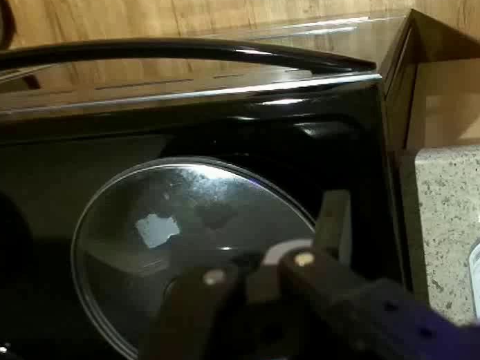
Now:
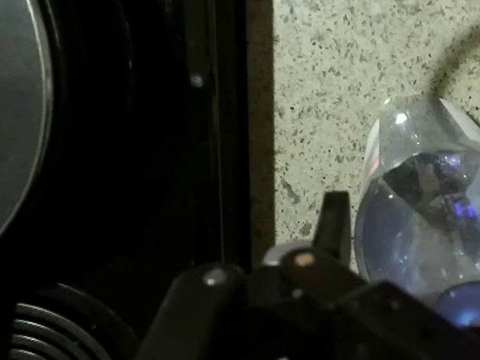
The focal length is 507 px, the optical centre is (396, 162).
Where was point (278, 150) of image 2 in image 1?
[428, 264]
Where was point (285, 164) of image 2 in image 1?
[432, 271]
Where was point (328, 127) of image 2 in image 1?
[457, 248]
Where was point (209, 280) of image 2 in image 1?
on the gripper
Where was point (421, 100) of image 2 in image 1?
out of view
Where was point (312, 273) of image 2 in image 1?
on the gripper
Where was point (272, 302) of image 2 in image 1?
on the gripper
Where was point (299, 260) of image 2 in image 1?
on the gripper
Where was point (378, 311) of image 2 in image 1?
on the gripper
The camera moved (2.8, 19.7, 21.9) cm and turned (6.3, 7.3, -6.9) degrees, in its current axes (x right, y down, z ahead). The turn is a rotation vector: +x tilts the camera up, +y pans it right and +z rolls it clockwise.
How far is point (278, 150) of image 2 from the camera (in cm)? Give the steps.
In image 1: (428, 264)
Lens distortion: small
With the camera's turn undone = (428, 264) rotated by (-6.3, -7.3, 6.9) degrees = (347, 323)
Disparity in y = 323 - 150 = 173 px
Pixels from centre = 323 - 162 = 161 px
Depth = (focal length * move down - pixels from centre * move ahead) / disparity = (507 * 19.7 - 161 * 21.9) / 173 = (9987.9 - 3525.9) / 173 = 6462 / 173 = 37.4 cm
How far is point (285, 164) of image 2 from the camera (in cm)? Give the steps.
In image 1: (432, 271)
Lens distortion: small
With the camera's turn undone = (432, 271) rotated by (-6.3, -7.3, 6.9) degrees = (350, 331)
Disparity in y = 331 - 164 = 167 px
Pixels from centre = 331 - 162 = 169 px
Depth = (focal length * move down - pixels from centre * move ahead) / disparity = (507 * 19.7 - 169 * 21.9) / 167 = (9987.9 - 3701.1) / 167 = 6286.8 / 167 = 37.6 cm
